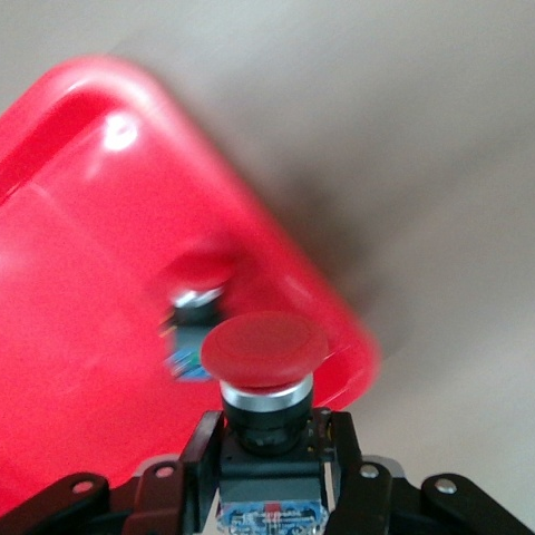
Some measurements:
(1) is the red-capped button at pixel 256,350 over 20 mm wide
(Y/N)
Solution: Y
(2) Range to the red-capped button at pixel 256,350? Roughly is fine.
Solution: ~127 mm
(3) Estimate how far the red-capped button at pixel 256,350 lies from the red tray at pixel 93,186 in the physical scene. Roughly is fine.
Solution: ~183 mm
